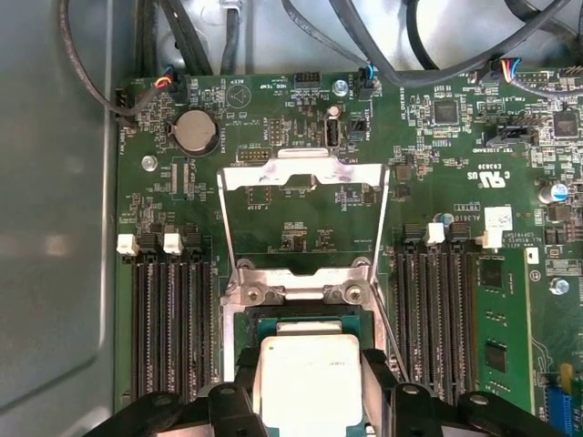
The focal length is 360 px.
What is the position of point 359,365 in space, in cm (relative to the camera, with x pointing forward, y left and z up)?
(15.1, -2.9, -6.0)

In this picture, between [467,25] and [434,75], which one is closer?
[434,75]

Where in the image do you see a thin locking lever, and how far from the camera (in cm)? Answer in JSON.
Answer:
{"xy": [387, 327], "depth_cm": 16.8}

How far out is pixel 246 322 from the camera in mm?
168

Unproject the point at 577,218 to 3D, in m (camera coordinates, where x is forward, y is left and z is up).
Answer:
(0.172, -0.139, 0.002)

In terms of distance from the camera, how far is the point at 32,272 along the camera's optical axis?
0.402 ft

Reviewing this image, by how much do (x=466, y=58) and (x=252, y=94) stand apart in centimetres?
11.7

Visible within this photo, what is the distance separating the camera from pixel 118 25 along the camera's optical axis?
0.598ft

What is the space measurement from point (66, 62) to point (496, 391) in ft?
0.728

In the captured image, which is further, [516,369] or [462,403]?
[516,369]

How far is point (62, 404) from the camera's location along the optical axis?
13.7 centimetres

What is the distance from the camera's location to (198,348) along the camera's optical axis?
0.169 metres

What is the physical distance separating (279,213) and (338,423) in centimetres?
9.6

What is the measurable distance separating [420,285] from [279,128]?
0.101m

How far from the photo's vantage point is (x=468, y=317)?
0.540 ft

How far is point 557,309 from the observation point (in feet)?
0.553

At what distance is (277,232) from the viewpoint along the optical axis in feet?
0.570

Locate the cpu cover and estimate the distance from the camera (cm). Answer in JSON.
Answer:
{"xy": [265, 173], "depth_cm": 13.2}

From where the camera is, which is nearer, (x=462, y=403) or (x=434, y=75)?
(x=462, y=403)
